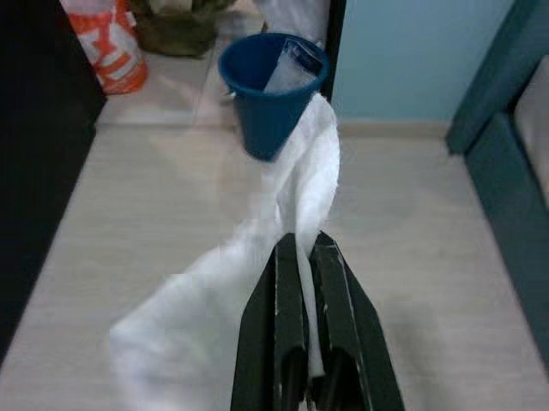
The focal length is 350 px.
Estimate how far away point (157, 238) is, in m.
0.948
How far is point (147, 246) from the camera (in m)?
0.936
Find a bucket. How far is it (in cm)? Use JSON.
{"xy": [269, 116], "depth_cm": 92.2}
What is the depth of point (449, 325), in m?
0.826
